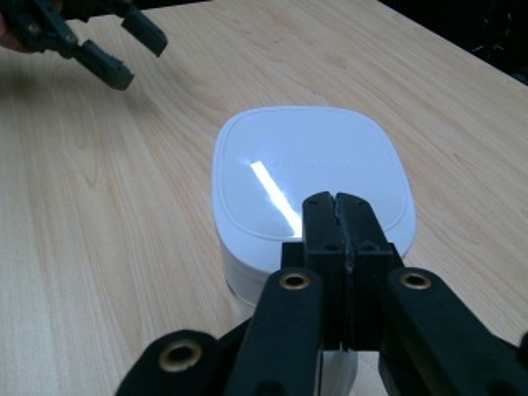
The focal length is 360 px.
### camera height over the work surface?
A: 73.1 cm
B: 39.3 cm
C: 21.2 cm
C

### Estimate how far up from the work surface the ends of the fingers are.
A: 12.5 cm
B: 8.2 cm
A

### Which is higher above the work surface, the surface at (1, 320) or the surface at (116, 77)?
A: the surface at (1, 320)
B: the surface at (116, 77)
B

